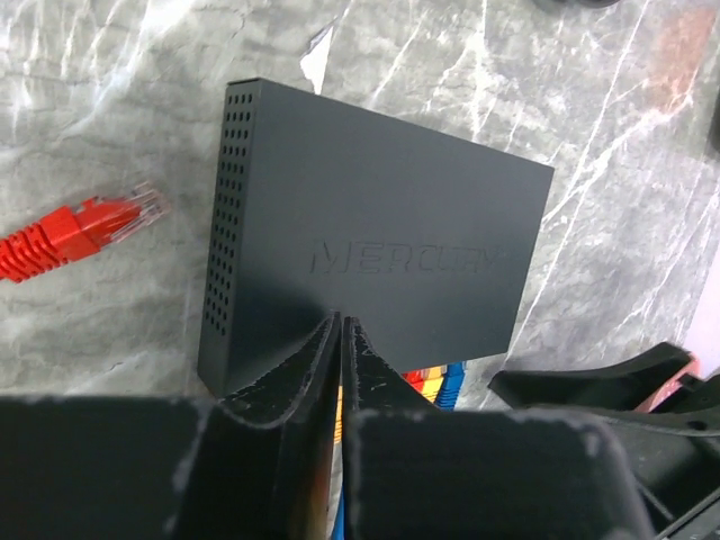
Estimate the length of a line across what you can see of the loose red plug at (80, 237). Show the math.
Physical size ≈ 1.4 cm
Endpoints: (69, 206), (87, 255)
Size in the image = √((87 − 69)² + (255 − 206)²) = 52 px
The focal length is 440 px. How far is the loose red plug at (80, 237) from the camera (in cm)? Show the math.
Depth = focal length × physical size ÷ size in the image = 440 × 1.4 ÷ 52 = 11.8 cm
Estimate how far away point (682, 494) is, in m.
0.21
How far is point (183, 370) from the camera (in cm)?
15.3
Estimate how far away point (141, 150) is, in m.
0.13
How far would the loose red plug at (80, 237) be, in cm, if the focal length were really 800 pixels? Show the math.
Depth = focal length × physical size ÷ size in the image = 800 × 1.4 ÷ 52 = 21.5 cm
